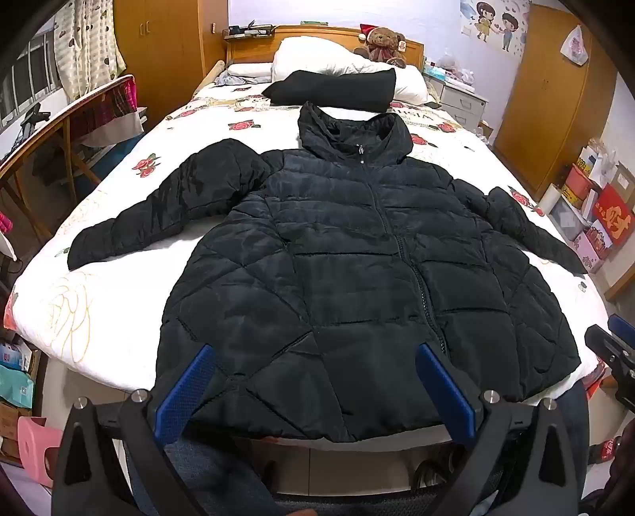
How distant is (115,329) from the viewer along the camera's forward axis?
0.622 ft

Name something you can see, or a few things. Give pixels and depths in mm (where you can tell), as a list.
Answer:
- desk [47,131]
- folded black garment [333,89]: 778 mm
- teddy bear [383,43]
- black quilted hooded jacket [348,257]: 240 mm

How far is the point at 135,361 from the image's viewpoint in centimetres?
17.3

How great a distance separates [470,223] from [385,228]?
0.162 metres

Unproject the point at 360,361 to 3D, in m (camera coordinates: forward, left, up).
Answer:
(0.165, -0.034, -0.064)

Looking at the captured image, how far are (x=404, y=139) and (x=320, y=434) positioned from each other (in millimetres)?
562

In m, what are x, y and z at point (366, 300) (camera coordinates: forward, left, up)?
(0.204, -0.045, -0.024)

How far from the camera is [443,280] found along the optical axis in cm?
22.4

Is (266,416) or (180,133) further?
(180,133)

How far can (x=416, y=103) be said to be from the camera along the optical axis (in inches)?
39.64

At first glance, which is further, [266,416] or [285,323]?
[285,323]

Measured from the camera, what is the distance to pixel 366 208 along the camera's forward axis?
324 mm

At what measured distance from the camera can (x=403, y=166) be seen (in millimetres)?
419

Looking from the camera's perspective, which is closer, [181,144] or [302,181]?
[302,181]

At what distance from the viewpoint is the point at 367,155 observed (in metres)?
0.450

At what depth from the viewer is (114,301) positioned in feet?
0.699

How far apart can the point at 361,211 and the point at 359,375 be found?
22.6 cm

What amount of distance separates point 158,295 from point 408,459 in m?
0.686
